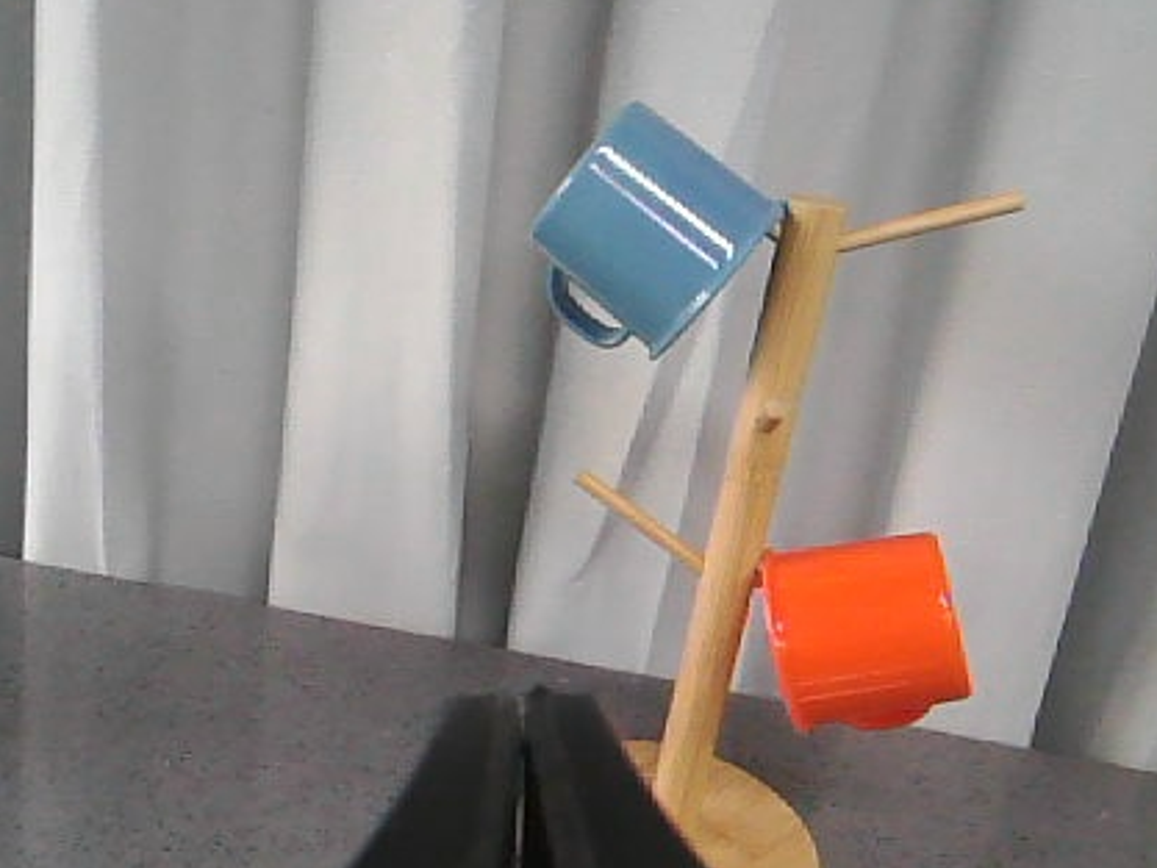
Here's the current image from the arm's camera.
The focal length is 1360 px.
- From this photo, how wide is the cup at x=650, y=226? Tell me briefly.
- The real-world width of the cup at x=650, y=226 is close to 6.7 cm.
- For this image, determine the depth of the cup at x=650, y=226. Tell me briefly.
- Measured from the camera, the cup at x=650, y=226 is 47.4 cm away.
